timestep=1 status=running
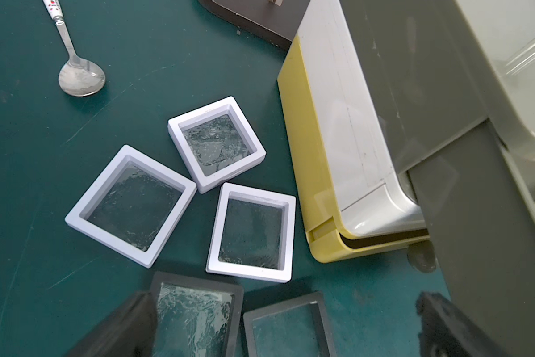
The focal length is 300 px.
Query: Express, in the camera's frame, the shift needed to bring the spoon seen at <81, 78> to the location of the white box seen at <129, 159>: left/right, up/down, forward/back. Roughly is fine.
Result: 5 cm right, 7 cm down, 2 cm back
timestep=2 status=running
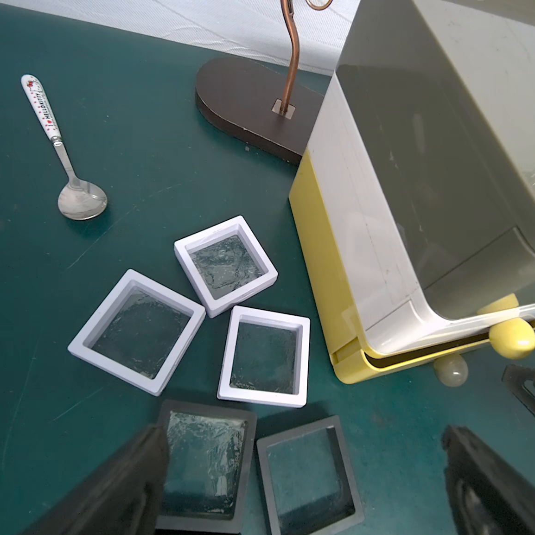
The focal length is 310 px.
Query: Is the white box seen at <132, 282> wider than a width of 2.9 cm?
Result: yes
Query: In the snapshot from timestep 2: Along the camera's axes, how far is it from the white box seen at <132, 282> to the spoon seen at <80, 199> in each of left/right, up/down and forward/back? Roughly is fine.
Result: 5 cm left, 7 cm up, 2 cm forward
